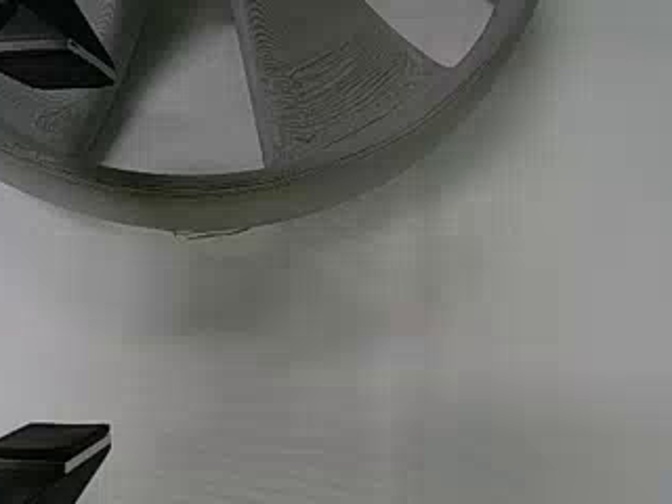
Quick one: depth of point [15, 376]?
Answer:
181 mm
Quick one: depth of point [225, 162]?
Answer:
197 mm
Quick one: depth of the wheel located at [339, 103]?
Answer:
189 mm
